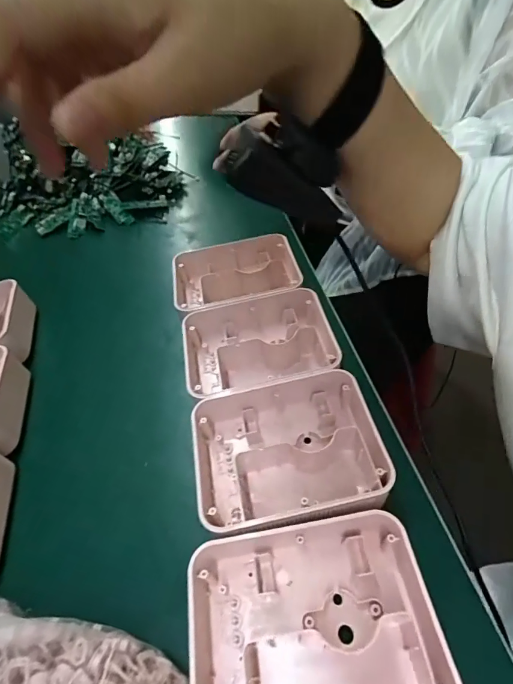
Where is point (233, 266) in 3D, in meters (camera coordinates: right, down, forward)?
(-0.026, -0.086, 0.430)

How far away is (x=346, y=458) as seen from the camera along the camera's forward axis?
28.4 cm

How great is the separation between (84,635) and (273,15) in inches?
12.74

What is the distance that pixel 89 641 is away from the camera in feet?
0.704

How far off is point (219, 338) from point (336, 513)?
0.200 m

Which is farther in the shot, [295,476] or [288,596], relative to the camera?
[295,476]

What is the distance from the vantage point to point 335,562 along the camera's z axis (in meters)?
0.244

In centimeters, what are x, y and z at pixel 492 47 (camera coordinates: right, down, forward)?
(23.9, -29.8, 38.1)

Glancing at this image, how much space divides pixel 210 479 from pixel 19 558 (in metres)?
0.145

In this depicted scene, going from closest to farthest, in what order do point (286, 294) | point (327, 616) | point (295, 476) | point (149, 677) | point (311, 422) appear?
1. point (149, 677)
2. point (327, 616)
3. point (295, 476)
4. point (311, 422)
5. point (286, 294)

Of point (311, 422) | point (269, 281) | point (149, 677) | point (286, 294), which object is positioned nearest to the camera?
point (149, 677)

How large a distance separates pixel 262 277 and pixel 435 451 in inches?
14.93

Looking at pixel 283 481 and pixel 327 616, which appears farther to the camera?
pixel 283 481

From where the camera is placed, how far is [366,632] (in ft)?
0.722

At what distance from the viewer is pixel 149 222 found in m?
0.539

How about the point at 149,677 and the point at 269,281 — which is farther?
the point at 269,281

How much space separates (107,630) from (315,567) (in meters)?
0.132

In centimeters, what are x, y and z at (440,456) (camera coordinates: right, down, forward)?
(26.7, 16.7, 55.0)

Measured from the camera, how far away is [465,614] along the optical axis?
232 mm

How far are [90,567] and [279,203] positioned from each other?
294 millimetres

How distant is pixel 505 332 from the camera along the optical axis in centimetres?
24.0

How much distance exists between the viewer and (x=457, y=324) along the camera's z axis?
0.940 feet

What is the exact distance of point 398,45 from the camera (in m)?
0.420
